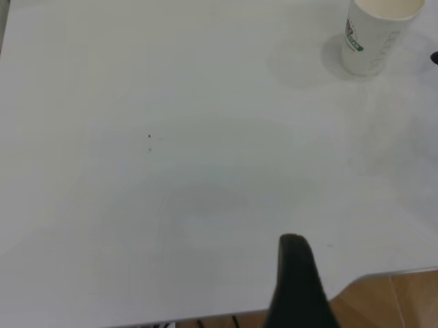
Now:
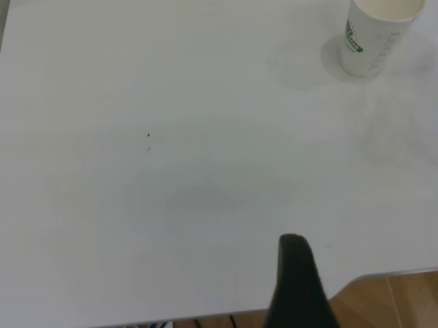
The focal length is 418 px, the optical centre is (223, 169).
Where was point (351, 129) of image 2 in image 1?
[352, 128]
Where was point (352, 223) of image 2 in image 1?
[353, 223]
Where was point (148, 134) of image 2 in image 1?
[149, 136]
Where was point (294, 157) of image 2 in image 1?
[295, 157]
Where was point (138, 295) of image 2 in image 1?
[140, 296]
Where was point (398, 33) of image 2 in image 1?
[398, 32]
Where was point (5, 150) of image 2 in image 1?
[6, 152]
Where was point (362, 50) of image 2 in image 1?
[362, 49]
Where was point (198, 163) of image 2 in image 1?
[199, 164]
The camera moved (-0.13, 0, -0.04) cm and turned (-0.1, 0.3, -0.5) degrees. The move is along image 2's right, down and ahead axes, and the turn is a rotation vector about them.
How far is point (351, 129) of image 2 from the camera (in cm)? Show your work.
Match in image 1: (352, 128)
Lens distortion: small
Without the rotation = (352, 128) rotated by (0.1, -0.3, 0.5) degrees = (350, 128)
Shift in x = 350 - 351 = -1 px, too small to triangulate
Depth ≈ 55.9 cm
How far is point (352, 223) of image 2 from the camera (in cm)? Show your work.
Match in image 1: (353, 223)
Lens distortion: small
Without the rotation = (353, 223) rotated by (0.1, -0.3, 0.5) degrees = (350, 223)
Shift in x = 350 - 352 = -2 px, too small to triangulate
Depth ≈ 50.3 cm
